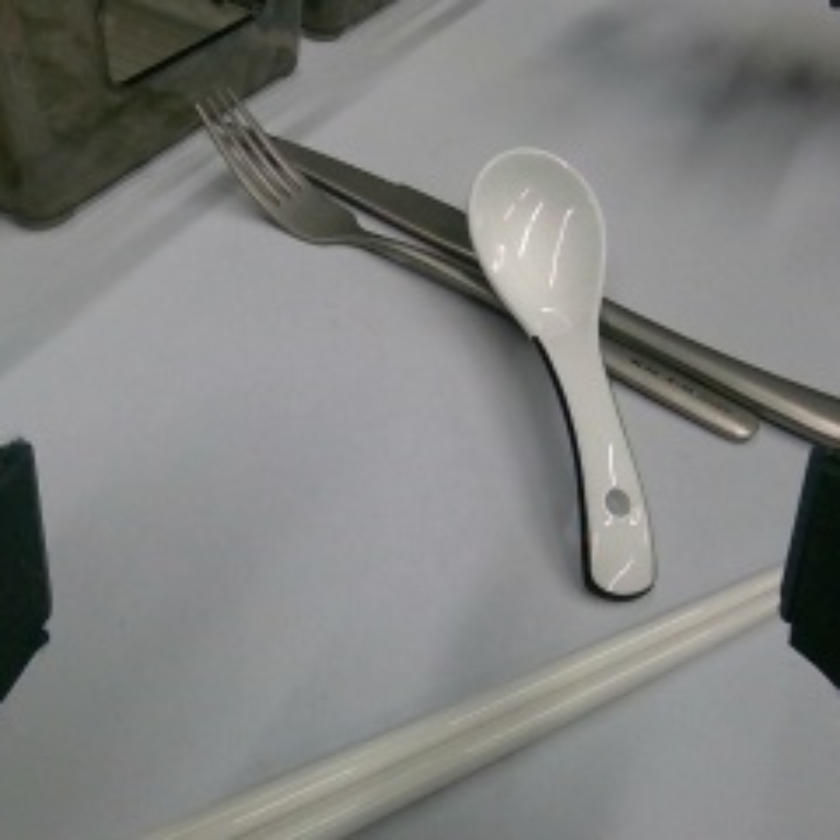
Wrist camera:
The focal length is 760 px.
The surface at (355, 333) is 0mm above the work surface.
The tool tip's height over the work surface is 59mm.
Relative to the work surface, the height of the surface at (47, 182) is 17mm.
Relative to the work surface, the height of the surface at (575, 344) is 18mm.
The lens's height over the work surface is 148mm.
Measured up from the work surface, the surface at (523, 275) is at 20mm.
